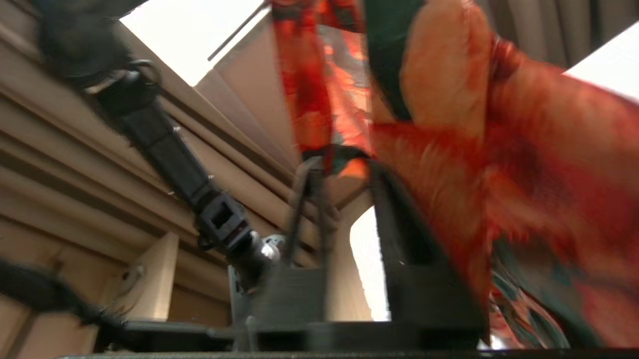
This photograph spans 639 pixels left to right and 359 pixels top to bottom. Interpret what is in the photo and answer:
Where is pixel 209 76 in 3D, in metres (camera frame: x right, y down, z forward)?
(-0.441, -0.421, 1.279)

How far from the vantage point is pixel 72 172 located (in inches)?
53.45

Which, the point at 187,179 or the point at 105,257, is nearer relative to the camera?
the point at 187,179

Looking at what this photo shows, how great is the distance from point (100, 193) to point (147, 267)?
398 mm

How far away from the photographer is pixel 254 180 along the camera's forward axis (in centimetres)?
150.9

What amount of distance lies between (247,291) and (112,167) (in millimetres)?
1090

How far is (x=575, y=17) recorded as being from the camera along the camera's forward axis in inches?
53.50

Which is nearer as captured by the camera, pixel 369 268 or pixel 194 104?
pixel 369 268

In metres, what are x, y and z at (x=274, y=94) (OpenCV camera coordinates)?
(-0.199, -0.382, 1.411)

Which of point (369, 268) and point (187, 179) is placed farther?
point (369, 268)

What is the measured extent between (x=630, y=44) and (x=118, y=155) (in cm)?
173.1

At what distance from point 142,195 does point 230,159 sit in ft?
1.52

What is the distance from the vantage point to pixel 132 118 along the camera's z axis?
0.47 m

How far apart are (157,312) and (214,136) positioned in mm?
708

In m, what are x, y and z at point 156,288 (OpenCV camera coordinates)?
(-0.643, 0.426, 1.254)

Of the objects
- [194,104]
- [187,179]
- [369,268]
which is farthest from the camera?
[194,104]

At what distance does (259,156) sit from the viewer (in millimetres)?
1462

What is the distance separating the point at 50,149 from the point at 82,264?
56.2 cm

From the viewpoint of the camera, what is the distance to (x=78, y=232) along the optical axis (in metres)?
1.48

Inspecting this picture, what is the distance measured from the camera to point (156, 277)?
1310 millimetres

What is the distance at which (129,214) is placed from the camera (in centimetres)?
151.1

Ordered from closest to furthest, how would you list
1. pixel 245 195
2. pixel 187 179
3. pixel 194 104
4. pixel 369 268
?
pixel 187 179 < pixel 369 268 < pixel 194 104 < pixel 245 195

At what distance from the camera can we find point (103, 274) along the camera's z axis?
1.54m
